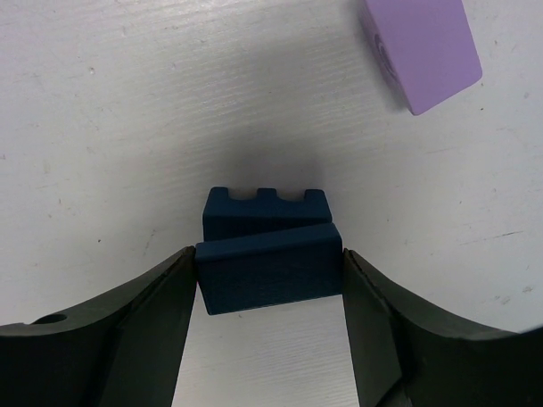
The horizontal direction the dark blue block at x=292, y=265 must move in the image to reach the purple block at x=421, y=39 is right.
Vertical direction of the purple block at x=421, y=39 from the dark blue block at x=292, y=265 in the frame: up
